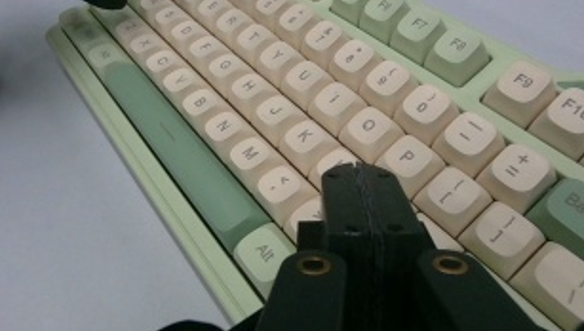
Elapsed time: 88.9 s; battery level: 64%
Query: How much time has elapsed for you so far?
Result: 88.9 seconds
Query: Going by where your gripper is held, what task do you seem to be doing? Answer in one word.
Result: Typing
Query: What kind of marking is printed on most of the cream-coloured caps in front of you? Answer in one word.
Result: Letters
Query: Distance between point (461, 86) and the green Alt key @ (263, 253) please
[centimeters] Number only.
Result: 9.4
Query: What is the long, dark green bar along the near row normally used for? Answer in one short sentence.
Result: It is used to type a space between words.
